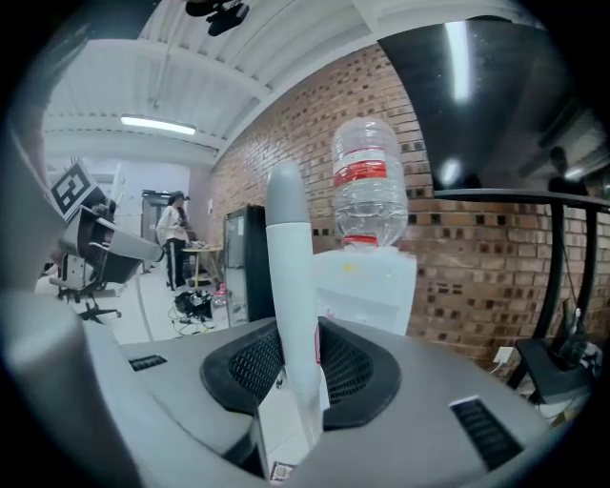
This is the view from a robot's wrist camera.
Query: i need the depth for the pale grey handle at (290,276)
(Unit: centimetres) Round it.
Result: The pale grey handle at (290,276) sits 8cm from the camera.
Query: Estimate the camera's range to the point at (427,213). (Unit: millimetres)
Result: The range from the camera to the point at (427,213) is 562mm.
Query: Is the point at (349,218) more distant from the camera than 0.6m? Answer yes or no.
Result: No
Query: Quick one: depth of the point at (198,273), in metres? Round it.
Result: The point at (198,273) has a depth from the camera of 2.07m.
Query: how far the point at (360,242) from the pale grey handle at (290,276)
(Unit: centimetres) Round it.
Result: The 3D distance between the point at (360,242) and the pale grey handle at (290,276) comes to 39cm.
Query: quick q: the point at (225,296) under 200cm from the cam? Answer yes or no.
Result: Yes
